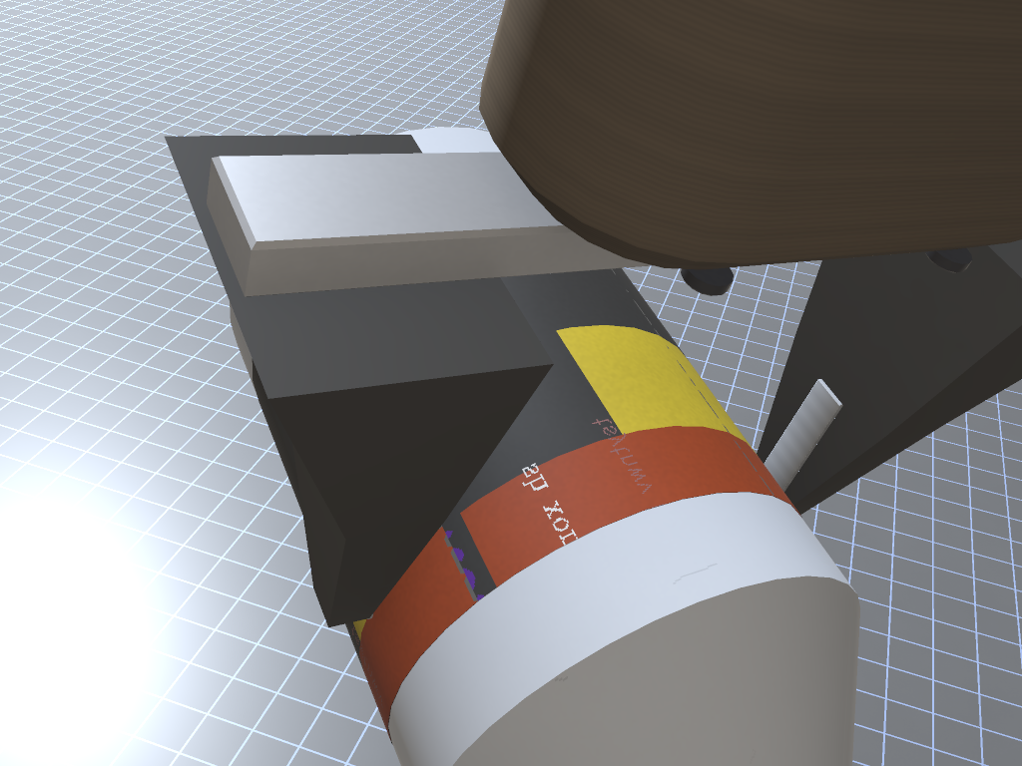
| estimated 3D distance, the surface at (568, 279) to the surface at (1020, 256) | 0.062 m |
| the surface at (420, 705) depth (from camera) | 0.141 m |
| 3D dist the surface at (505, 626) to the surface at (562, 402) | 0.032 m |
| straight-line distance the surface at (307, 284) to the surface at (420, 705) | 0.067 m |
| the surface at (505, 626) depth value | 0.134 m |
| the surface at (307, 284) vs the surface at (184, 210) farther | The surface at (184, 210) |
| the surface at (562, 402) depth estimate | 0.149 m |
